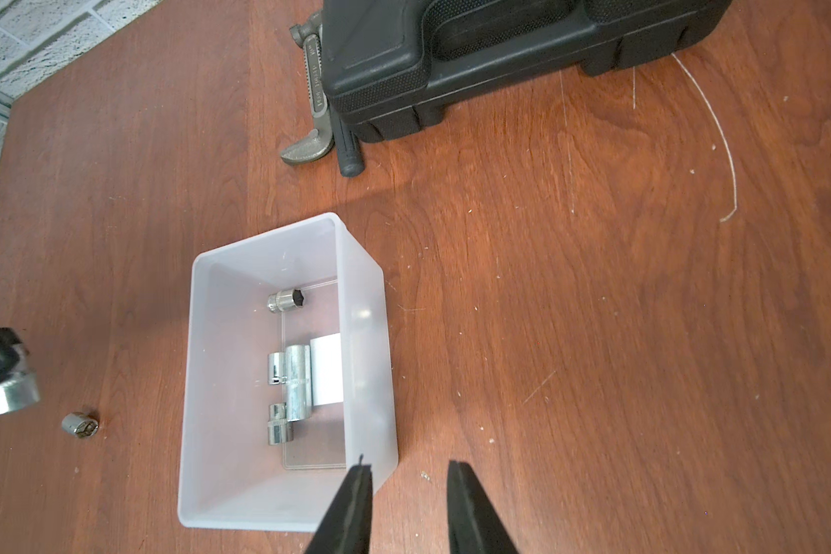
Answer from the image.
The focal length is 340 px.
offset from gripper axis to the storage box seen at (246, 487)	Left 10.8 centimeters / down 11.2 centimeters
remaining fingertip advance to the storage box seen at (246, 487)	7.8 centimeters
